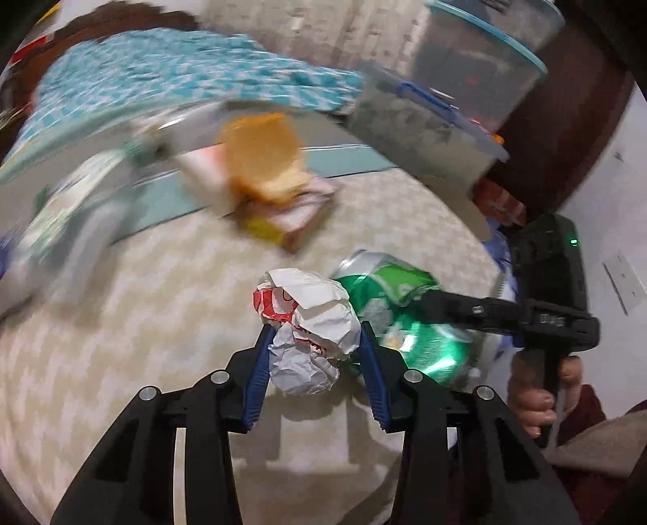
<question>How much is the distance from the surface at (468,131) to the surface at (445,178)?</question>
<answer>15.1 centimeters</answer>
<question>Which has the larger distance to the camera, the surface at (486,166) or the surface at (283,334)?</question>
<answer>the surface at (486,166)</answer>
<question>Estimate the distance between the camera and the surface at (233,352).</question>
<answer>15.6 centimeters</answer>
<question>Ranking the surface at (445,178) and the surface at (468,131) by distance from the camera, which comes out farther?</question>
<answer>the surface at (445,178)</answer>
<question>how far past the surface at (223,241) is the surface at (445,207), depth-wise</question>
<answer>20.7 centimeters</answer>
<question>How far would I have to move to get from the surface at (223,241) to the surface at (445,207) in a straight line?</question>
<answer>39.7 centimeters</answer>
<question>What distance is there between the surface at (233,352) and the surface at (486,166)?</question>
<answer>67.9 centimeters</answer>
